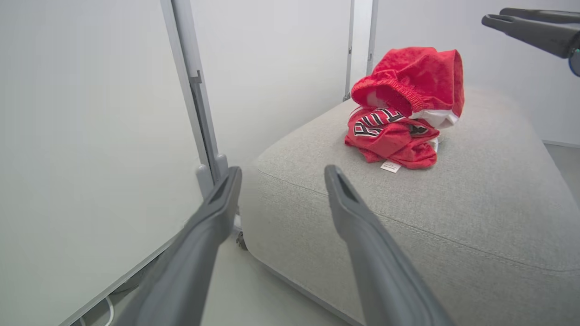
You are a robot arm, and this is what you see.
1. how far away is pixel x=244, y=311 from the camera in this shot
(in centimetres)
53.3 cm
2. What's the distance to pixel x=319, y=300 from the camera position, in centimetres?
46.3 cm
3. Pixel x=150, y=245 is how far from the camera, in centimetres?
58.7 cm
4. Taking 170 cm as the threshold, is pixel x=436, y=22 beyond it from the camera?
nope
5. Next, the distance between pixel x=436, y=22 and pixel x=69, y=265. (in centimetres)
157.8 cm
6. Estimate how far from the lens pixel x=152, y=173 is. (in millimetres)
551 mm
